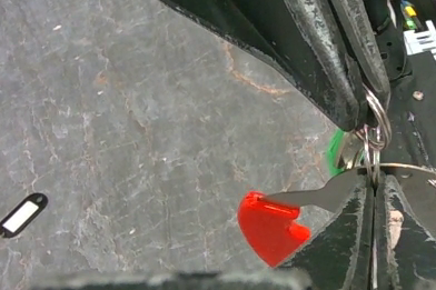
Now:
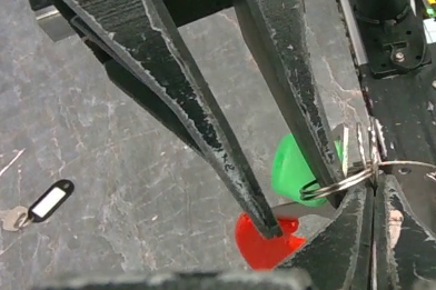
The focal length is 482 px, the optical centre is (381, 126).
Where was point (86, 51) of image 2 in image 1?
[60, 61]
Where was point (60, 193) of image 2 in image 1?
[33, 207]
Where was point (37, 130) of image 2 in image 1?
[8, 142]
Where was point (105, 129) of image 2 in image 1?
[80, 141]
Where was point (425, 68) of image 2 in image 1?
[406, 79]
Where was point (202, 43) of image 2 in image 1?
[182, 54]
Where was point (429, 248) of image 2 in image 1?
on the gripper
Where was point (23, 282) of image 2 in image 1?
out of view
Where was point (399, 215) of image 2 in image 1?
on the gripper
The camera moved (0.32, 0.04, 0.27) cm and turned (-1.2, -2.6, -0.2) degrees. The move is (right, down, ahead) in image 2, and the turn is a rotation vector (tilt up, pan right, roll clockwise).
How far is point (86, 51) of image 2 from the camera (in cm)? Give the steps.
Same point in image 1: (60, 61)
Lens distortion: small
With the camera's turn undone = (60, 61) rotated by (1.2, 2.6, 0.2) degrees = (90, 52)
Shift in x = 90 - 86 = 4 px, too small to triangulate
Depth by eye: about 58.7 cm
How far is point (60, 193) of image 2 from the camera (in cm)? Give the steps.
Same point in image 1: (33, 207)
Lens distortion: too large to triangulate
Depth by eye: about 47.4 cm
